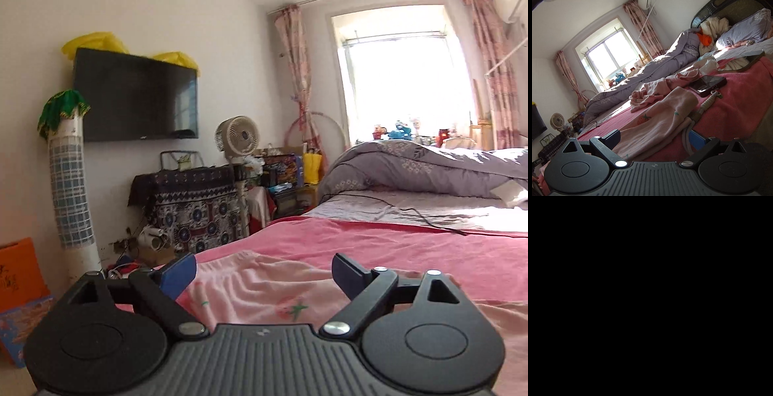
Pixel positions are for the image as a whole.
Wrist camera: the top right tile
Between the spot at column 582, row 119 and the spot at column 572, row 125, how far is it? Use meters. 0.307
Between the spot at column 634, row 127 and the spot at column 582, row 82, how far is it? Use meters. 2.934
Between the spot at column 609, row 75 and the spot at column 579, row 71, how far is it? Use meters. 0.999
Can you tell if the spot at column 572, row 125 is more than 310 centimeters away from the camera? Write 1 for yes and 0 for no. 0
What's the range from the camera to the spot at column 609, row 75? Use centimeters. 321.1
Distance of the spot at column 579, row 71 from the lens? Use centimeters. 238.7
